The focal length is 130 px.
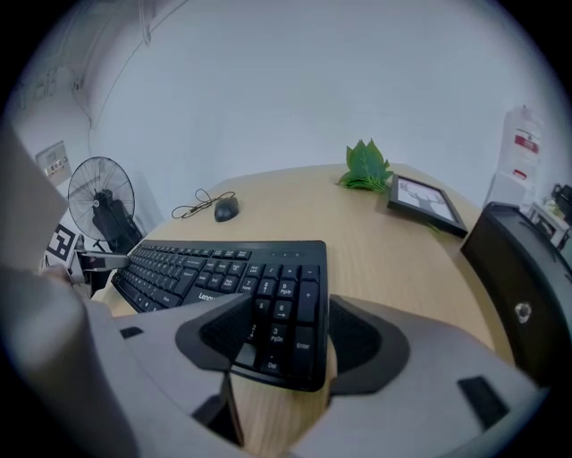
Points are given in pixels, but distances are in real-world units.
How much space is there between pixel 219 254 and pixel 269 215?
0.523 feet

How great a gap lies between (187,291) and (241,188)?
0.443 meters

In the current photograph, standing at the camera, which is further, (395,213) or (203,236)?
(203,236)

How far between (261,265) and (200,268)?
0.067 meters

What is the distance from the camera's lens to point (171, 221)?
1.254ft

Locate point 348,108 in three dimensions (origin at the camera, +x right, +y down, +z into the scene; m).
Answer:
(0.251, -0.505, 0.430)

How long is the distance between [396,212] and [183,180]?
1.128 m

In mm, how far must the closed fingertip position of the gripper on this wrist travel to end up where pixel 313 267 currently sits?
36

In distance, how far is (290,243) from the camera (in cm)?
14.1

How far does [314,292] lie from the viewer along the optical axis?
0.104 meters

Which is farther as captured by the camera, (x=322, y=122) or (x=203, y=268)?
(x=322, y=122)

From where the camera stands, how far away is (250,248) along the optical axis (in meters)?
0.139

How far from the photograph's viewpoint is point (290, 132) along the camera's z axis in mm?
535

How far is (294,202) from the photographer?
305mm

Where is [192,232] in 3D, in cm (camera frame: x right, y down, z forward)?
(-23.0, 0.9, 28.4)

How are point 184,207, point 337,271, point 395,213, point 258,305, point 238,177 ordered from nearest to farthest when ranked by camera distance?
1. point 258,305
2. point 337,271
3. point 395,213
4. point 184,207
5. point 238,177

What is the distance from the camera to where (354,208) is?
243 mm

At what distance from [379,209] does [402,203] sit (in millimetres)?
46

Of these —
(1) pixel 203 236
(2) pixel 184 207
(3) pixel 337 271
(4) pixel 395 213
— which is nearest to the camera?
(3) pixel 337 271

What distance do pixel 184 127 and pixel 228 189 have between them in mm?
557

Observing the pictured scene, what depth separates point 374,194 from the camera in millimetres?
276

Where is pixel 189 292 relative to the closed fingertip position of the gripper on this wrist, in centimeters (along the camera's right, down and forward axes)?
(-9.1, 1.0, 0.1)

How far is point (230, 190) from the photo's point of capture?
20.00 inches

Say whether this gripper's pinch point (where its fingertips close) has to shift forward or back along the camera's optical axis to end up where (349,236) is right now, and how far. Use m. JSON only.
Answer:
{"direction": "forward", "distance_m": 0.081}

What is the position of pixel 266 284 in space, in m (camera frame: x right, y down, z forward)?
(-0.019, 0.048, 0.109)

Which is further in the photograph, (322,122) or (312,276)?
(322,122)

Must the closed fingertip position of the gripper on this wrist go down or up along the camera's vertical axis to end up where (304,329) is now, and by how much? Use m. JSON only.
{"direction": "down", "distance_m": 0.022}
